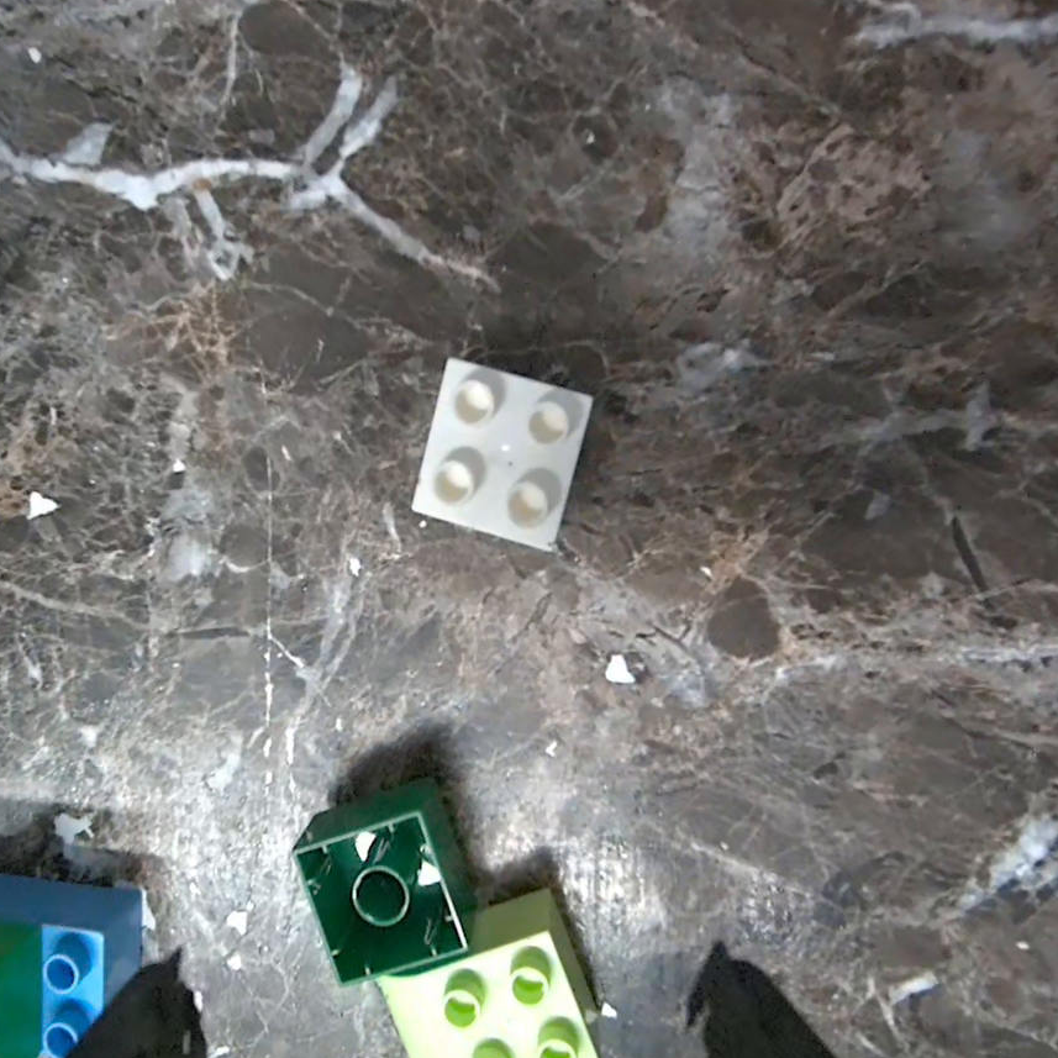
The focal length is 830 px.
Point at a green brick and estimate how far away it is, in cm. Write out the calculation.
Position in the image: (493, 1016)
Edges: (402, 1040), (583, 974)
Size in pixels = √((583 - 402)² + (1040 - 974)²) = 193 px
Real size ≈ 4.5 cm
Distance = focal length · real size / size in pixels = 830 · 4.5 / 193 = 19.4 cm
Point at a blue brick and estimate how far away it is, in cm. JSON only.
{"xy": [90, 919], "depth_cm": 20.5}
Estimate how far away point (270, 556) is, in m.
0.206
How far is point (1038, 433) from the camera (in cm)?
17.9
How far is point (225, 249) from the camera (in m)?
0.201
